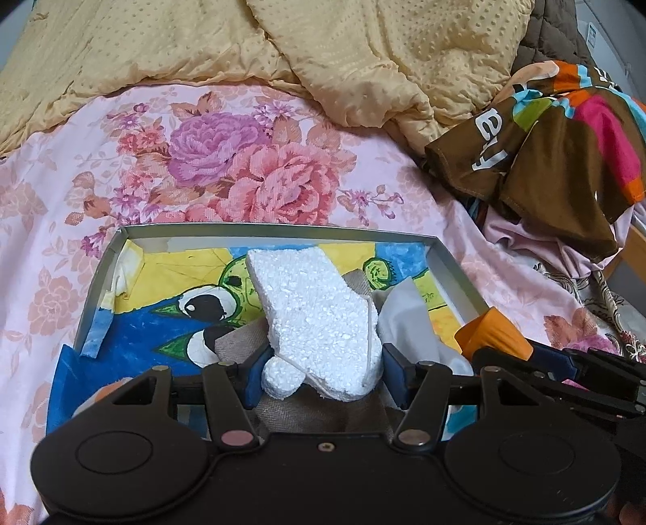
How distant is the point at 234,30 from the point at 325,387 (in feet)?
1.769

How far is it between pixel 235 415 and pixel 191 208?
28.6cm

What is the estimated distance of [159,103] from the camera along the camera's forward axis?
319 millimetres

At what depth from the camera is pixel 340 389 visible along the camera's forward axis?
12.6 cm

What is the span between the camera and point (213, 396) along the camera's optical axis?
0.253 feet

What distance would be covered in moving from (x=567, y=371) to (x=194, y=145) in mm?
426

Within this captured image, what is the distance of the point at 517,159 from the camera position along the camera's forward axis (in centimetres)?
35.2

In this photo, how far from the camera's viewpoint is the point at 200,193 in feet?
1.023

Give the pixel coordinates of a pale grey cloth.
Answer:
[407, 323]

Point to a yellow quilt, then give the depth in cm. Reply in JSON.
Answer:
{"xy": [323, 48], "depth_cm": 39.4}

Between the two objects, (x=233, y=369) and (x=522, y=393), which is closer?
(x=522, y=393)

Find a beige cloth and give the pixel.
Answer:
[238,335]

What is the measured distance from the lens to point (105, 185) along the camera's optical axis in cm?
25.7

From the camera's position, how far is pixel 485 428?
2.31 inches

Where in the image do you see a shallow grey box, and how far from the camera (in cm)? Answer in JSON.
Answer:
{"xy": [273, 230], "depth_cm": 29.7}

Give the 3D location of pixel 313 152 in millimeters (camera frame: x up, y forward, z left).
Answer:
(173, 386, 18)

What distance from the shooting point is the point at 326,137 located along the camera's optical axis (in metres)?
0.400

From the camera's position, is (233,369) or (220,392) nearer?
(220,392)

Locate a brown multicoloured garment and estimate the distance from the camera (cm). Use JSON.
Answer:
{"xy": [557, 152], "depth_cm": 30.6}

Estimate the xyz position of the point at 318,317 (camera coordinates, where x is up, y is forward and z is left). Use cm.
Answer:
(-1.9, 15.0, 0.4)

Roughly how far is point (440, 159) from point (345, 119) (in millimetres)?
148

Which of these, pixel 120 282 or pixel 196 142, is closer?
pixel 120 282
